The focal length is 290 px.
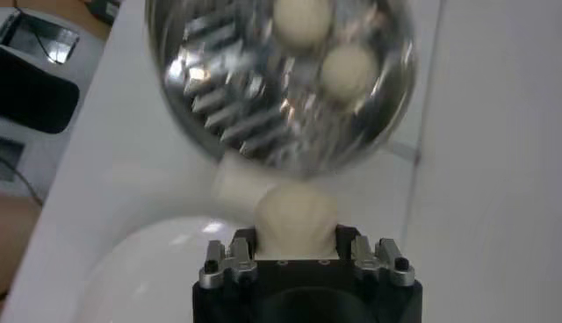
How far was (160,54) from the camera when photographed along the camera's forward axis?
32.7 cm

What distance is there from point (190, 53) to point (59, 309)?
0.394m

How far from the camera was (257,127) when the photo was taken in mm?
352

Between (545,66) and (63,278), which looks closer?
(545,66)

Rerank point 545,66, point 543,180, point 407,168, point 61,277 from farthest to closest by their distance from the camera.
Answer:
point 407,168 > point 61,277 > point 545,66 > point 543,180

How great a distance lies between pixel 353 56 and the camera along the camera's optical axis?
347 mm

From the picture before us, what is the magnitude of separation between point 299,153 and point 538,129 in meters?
0.296

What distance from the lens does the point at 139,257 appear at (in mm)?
422

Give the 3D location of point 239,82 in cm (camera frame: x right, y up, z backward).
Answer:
(-5.4, 10.0, -35.1)

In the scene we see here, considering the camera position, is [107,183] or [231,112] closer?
[231,112]

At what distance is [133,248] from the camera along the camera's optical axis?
41.8 centimetres

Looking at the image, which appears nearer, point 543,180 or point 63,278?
point 543,180

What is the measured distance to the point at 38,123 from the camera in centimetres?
84.2

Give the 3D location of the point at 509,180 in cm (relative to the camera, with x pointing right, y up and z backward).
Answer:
(28.8, -2.0, -36.8)

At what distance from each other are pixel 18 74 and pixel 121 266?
2.339 ft

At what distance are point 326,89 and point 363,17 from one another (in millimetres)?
113

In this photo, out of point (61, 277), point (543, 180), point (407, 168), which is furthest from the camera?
point (407, 168)

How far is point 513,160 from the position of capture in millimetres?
373

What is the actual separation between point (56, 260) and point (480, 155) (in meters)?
0.629

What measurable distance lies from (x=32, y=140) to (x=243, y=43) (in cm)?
86.8

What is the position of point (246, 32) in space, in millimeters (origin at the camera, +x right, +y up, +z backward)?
(-47, 164, -361)

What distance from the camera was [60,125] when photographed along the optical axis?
877mm

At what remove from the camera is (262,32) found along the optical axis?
367 millimetres
